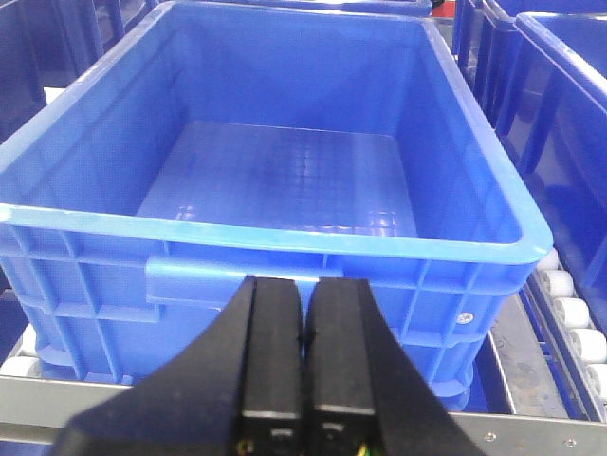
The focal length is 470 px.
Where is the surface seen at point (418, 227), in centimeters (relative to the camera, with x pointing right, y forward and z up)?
(12.9, 48.0, -2.1)

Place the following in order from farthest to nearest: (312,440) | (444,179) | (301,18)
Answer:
(301,18) > (444,179) > (312,440)

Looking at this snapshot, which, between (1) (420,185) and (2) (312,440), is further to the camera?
(1) (420,185)

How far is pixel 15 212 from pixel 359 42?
458mm

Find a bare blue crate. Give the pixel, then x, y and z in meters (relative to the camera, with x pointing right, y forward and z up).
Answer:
[275, 172], at (-0.021, 0.576, 0.043)

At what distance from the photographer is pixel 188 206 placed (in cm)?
51.4

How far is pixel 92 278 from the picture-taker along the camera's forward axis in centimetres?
27.5

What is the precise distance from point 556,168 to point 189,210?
39.2cm

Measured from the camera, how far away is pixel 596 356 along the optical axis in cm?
39.7

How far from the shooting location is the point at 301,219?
0.51 m

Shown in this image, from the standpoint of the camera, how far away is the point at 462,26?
793 mm

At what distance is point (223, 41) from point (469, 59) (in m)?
0.41

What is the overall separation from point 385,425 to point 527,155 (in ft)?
1.82

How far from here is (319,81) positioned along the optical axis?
2.024 ft

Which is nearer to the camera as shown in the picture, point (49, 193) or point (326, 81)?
point (49, 193)

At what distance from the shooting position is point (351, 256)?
0.24 meters

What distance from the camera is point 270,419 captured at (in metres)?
0.07

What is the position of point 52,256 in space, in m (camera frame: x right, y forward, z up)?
(-0.131, 0.258, -0.027)
